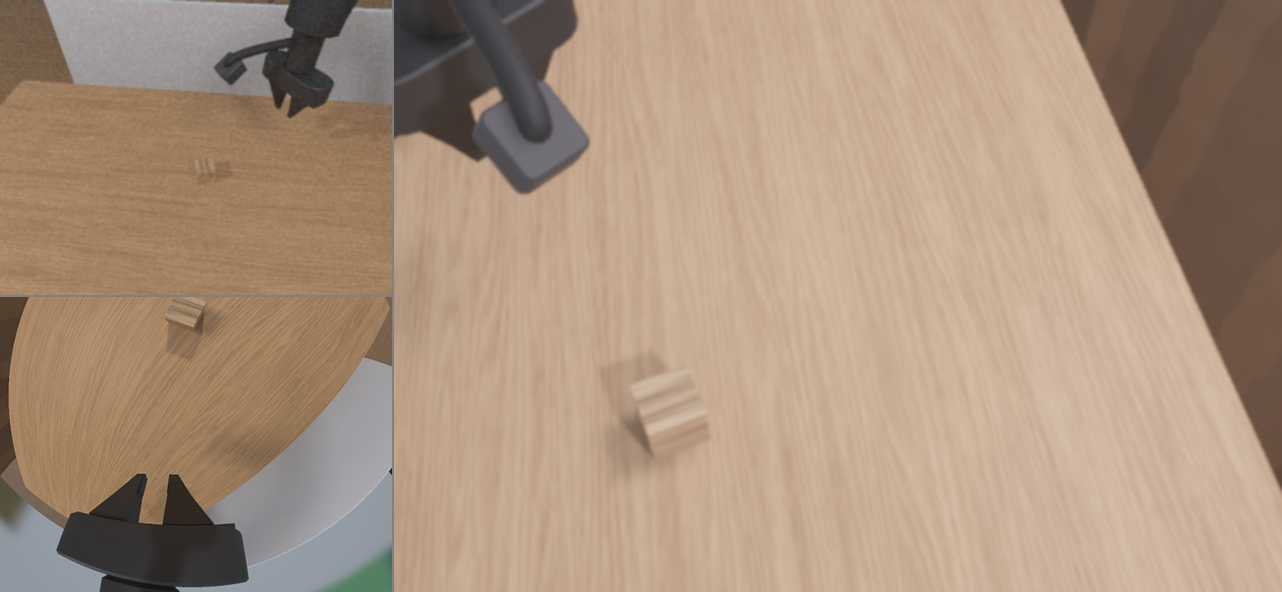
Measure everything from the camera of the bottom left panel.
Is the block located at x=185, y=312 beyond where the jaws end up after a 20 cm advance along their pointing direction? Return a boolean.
False
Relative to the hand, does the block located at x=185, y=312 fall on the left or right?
Right.
